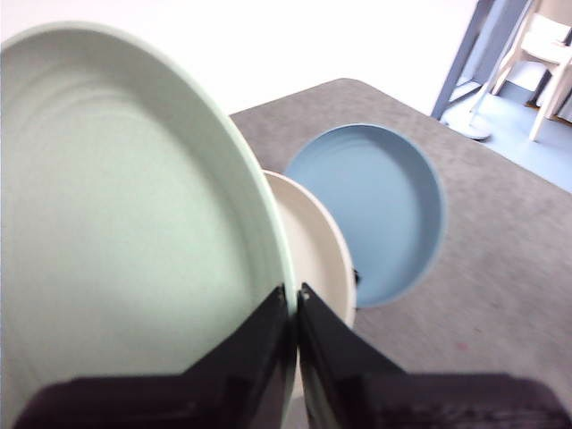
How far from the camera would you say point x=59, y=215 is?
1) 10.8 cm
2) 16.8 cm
2)
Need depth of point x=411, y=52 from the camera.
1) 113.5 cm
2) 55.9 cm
1)
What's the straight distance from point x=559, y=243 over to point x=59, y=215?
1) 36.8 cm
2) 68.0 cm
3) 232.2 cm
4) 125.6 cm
2)
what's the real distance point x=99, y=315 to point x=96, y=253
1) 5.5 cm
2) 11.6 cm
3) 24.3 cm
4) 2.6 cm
4)
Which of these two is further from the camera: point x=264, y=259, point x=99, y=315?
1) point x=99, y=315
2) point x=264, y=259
1)
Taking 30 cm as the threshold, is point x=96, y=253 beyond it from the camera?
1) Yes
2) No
2)
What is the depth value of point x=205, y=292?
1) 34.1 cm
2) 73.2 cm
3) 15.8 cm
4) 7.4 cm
3)
